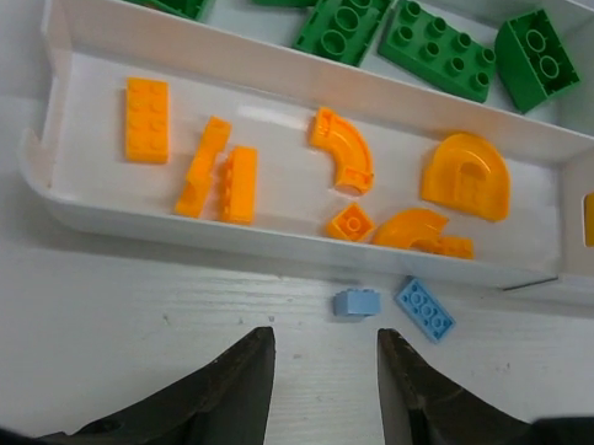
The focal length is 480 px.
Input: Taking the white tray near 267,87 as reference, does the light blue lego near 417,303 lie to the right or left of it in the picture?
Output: right
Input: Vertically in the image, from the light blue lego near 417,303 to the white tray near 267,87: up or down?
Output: up
